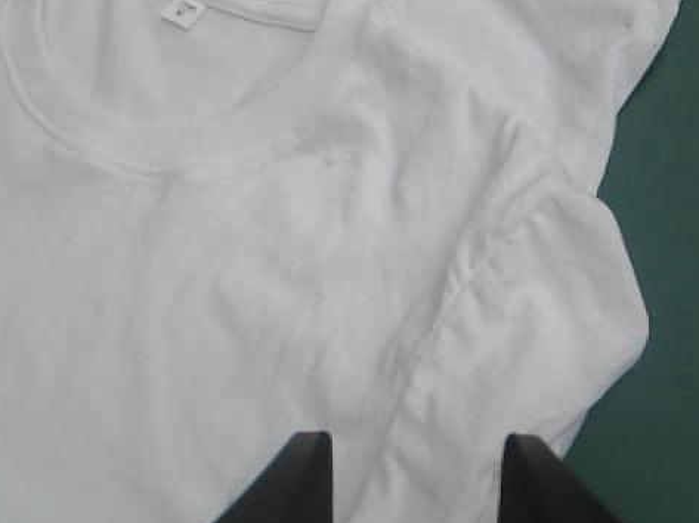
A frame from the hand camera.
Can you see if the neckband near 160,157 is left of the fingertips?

Yes

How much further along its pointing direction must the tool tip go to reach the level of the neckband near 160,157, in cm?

20.6

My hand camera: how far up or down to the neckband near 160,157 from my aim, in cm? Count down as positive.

-1.8

